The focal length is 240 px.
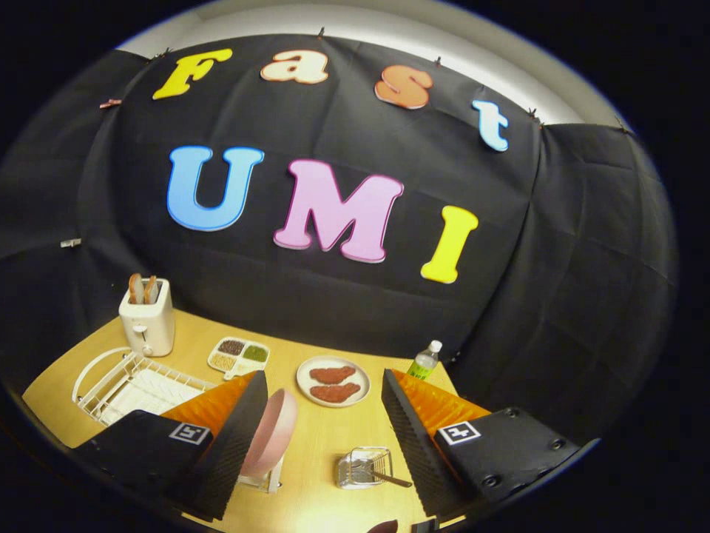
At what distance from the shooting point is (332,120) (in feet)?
2.038

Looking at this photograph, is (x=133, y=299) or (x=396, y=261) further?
(x=396, y=261)

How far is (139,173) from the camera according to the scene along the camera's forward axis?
530 mm

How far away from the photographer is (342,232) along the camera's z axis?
729mm

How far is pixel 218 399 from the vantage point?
0.294ft

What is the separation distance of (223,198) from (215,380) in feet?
1.929

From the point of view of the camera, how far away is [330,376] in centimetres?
56.8

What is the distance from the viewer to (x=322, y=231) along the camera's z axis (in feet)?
2.346

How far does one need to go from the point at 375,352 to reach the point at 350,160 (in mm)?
777

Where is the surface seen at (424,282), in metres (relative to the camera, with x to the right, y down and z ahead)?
(0.243, 0.062, 0.825)

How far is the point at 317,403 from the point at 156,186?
90.0 cm

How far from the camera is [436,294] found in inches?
33.44

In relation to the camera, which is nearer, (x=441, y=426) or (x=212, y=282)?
(x=441, y=426)

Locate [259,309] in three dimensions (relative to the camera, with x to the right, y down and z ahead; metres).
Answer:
(-0.315, 0.165, 0.753)

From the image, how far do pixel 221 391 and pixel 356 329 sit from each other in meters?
0.756

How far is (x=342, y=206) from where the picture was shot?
70.5 centimetres

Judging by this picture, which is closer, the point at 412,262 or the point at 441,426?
the point at 441,426

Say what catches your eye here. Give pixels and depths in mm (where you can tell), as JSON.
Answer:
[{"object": "pink plate", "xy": [274, 433]}, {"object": "large white wire dish rack", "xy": [136, 385]}, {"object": "white toaster", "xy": [147, 318], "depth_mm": 390}, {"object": "small white holder", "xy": [262, 483]}, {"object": "spoon", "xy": [395, 480]}, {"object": "small bottle", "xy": [424, 360], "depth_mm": 537}]
